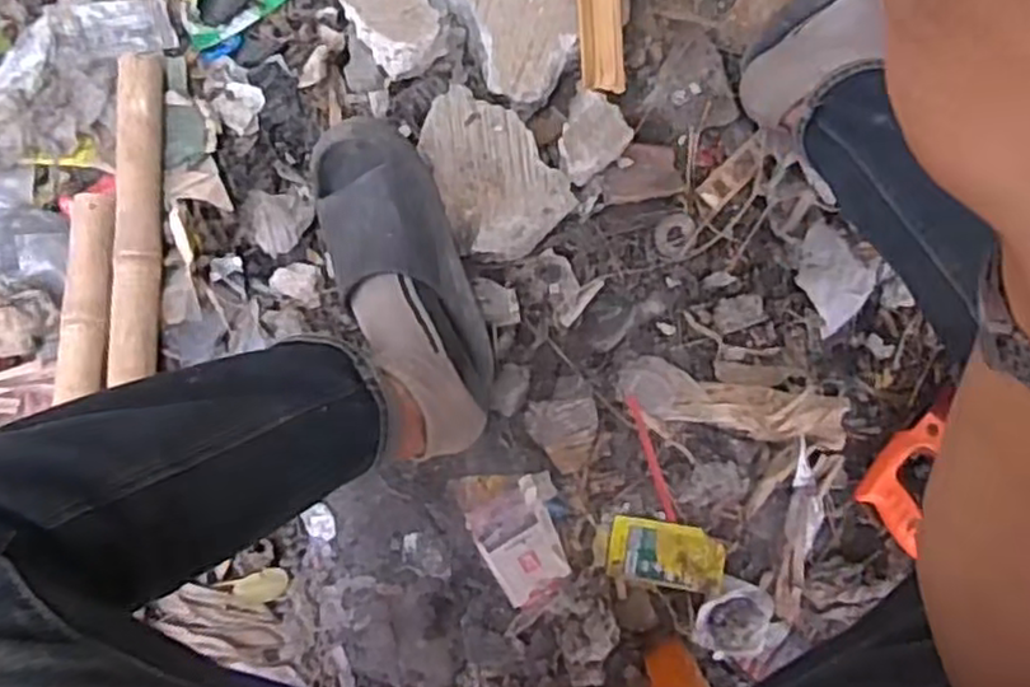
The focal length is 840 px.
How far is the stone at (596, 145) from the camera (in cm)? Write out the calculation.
Opposite edges: (560, 167), (623, 114)
Physical span ≈ 8.0 cm
Span in the image = √((623 − 560)² + (167 − 114)²) = 82 px
Distance = focal length × physical span / span in the image = 840 × 8.0 / 82 = 82.0 cm
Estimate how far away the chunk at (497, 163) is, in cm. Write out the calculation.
Opposite edges: (434, 99), (544, 241)
Physical span ≈ 17.3 cm
Span in the image = √((544 − 434)² + (241 − 99)²) = 180 px
Distance = focal length × physical span / span in the image = 840 × 17.3 / 180 = 80.7 cm
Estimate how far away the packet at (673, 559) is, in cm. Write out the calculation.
Opposite edges: (605, 544), (725, 566)
Physical span ≈ 11.6 cm
Span in the image = √((725 − 605)² + (566 − 544)²) = 122 px
Distance = focal length × physical span / span in the image = 840 × 11.6 / 122 = 79.9 cm
